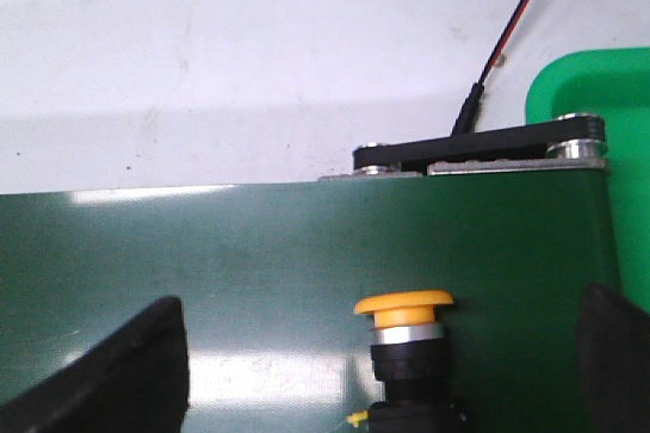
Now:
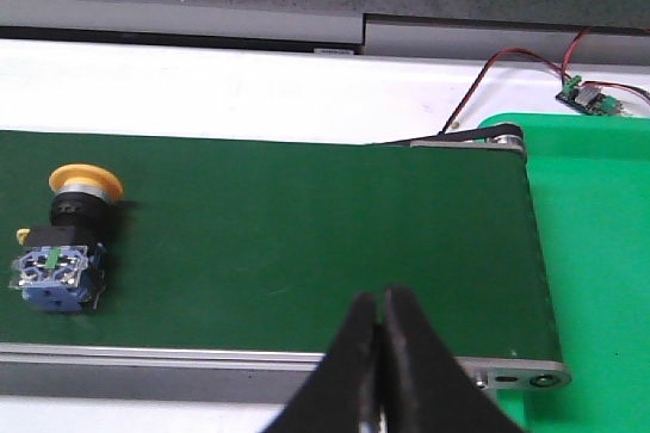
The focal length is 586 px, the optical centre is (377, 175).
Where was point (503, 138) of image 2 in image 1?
[575, 145]
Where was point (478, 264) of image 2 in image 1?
[537, 392]
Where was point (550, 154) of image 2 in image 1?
[643, 104]
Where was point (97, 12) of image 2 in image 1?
out of view
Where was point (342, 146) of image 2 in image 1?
[327, 182]
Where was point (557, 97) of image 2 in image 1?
out of view
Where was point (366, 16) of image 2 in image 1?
out of view
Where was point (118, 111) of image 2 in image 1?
[35, 87]
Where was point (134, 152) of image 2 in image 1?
[33, 222]
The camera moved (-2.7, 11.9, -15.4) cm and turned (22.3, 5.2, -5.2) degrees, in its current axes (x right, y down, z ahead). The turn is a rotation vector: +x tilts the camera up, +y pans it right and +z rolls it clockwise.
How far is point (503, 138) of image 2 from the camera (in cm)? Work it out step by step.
In image 1: (575, 145)
Lens distortion: small
With the camera's turn undone = (575, 145) rotated by (-22.3, -5.2, 5.2) degrees = (519, 395)
Disparity in y = 395 − 138 = 257 px
Pixels from centre = 395 − 175 = 220 px
Depth = (focal length × move down − pixels from centre × move ahead) / disparity = (586 × 11.9 − 220 × (-15.4)) / 257 = (6973.4 − (-3388)) / 257 = 10361.4 / 257 = 40.3 cm
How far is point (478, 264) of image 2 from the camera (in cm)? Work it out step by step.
In image 1: (537, 392)
Lens distortion: small
With the camera's turn undone = (537, 392) rotated by (-22.3, -5.2, 5.2) degrees = (479, 721)
Disparity in y = 721 − 264 = 457 px
Pixels from centre = 721 − 175 = 546 px
Depth = (focal length × move down − pixels from centre × move ahead) / disparity = (586 × 11.9 − 546 × (-15.4)) / 457 = (6973.4 − (-8408.4)) / 457 = 15381.8 / 457 = 33.7 cm
